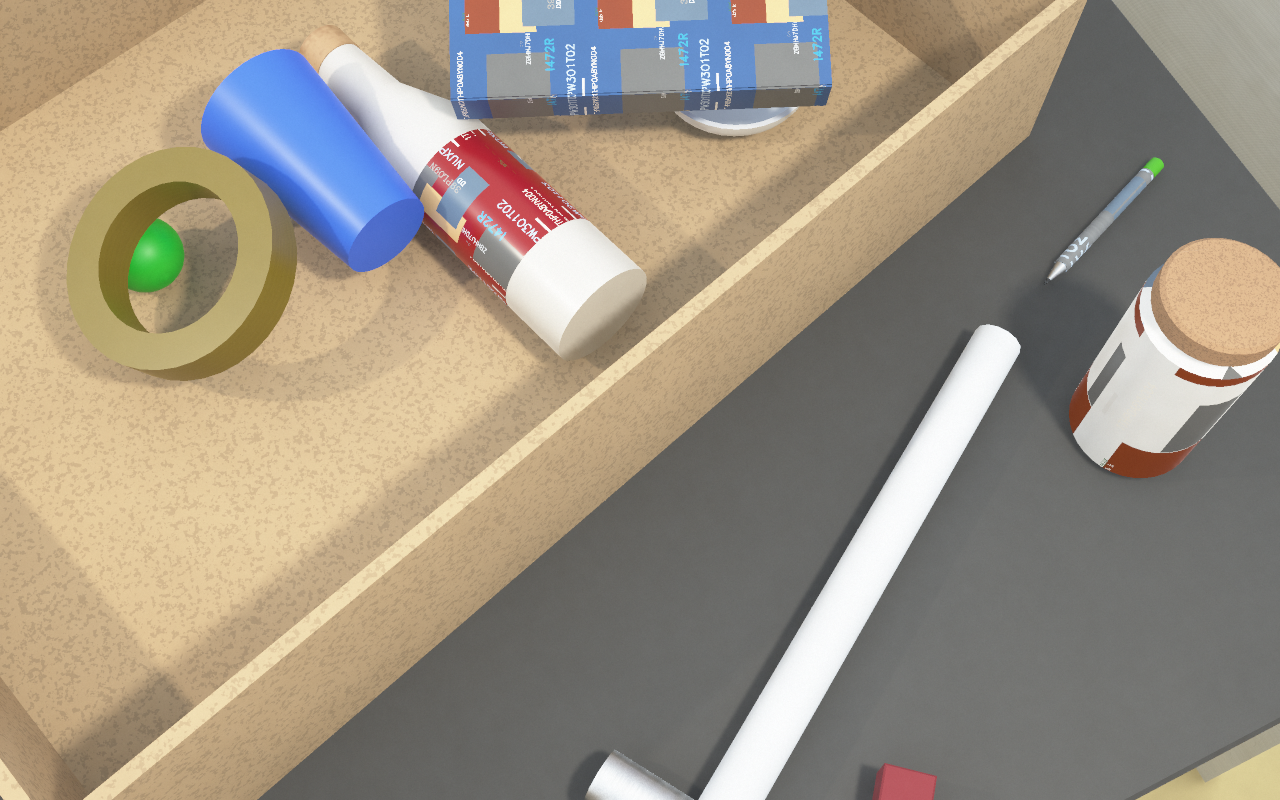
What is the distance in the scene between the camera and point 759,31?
0.708 metres

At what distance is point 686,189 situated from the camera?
780 mm

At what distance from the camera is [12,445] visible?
708 mm

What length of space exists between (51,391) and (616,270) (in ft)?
0.972

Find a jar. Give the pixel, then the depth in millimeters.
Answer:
(1179, 357), 608 millimeters

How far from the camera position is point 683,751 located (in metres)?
0.648

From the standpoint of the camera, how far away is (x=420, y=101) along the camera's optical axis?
0.735 meters

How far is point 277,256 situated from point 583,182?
18.7 centimetres

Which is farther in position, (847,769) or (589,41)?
(589,41)

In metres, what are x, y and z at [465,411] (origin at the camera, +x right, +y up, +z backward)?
(-0.089, -0.006, -0.719)

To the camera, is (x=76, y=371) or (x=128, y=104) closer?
(x=76, y=371)

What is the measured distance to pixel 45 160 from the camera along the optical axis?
2.570 feet

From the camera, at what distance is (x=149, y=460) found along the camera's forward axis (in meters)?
0.705

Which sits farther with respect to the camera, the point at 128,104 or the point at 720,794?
the point at 128,104

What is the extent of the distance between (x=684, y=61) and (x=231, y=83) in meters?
0.226

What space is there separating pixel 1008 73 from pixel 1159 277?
0.143 m

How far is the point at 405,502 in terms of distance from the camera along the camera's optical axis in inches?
27.44

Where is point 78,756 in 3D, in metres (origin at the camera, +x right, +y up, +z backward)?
(-0.254, -0.162, -0.641)
